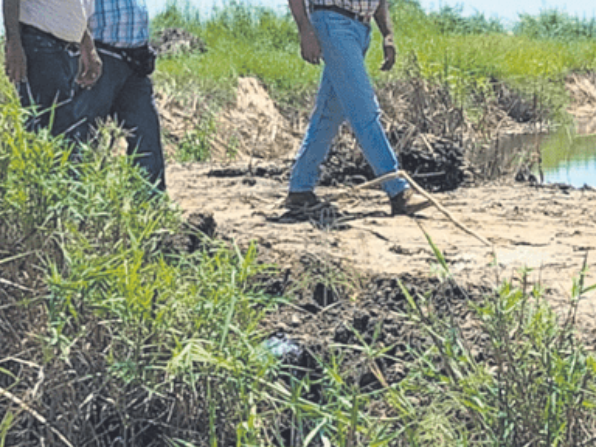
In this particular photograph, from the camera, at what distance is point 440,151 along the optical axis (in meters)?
8.72

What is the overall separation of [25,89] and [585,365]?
10.7 ft

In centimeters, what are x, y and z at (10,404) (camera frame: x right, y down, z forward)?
(-76, 48, 371)

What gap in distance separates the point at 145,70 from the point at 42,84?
700 mm

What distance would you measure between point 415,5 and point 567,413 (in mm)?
25120

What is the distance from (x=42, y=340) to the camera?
3.69 m

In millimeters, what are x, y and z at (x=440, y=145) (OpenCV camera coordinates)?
(954, -527, 8776)

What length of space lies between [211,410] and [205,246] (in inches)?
51.5

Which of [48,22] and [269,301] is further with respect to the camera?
[48,22]

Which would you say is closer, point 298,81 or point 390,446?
point 390,446

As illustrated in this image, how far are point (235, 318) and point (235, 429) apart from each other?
1.38ft

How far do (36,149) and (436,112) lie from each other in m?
6.26

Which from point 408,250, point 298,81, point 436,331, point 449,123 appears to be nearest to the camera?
point 436,331

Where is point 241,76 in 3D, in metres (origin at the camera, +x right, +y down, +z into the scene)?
(-0.63, -1.67, 15.17)

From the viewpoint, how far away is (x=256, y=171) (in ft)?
30.2

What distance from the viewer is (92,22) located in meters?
6.24

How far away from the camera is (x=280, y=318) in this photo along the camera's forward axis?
4749mm

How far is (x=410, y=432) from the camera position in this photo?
133 inches

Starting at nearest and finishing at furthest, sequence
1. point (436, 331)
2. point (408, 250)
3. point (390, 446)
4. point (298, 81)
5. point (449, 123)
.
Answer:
point (390, 446)
point (436, 331)
point (408, 250)
point (449, 123)
point (298, 81)

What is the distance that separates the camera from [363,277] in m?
5.13

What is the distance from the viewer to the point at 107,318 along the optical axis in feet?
12.3

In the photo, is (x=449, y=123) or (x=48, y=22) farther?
(x=449, y=123)

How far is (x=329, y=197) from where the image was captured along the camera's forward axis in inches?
297
